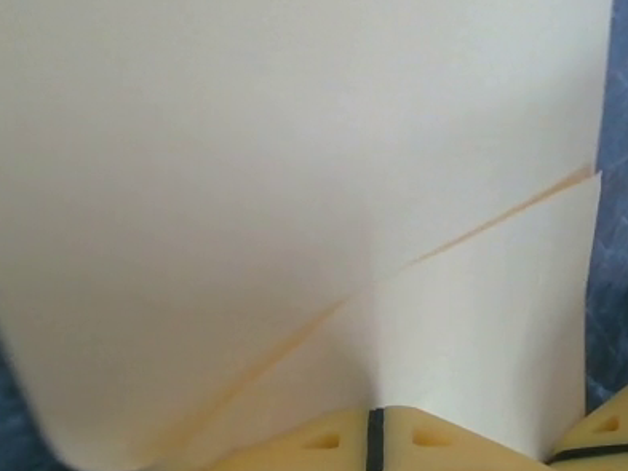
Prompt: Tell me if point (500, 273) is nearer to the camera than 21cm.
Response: Yes

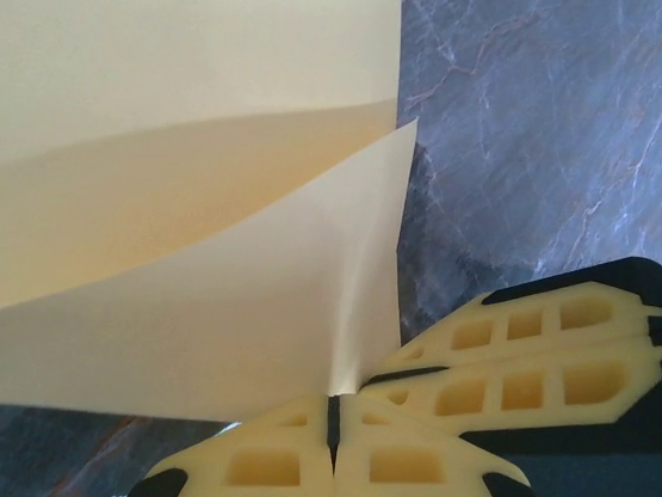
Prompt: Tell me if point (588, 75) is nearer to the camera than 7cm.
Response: No

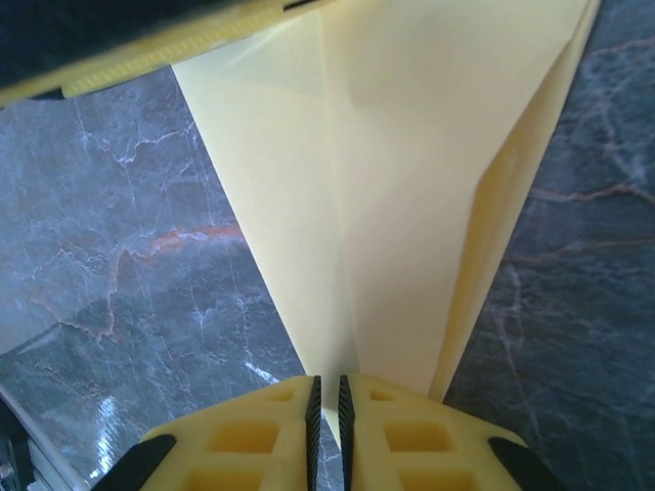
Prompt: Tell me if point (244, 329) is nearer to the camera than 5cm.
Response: No

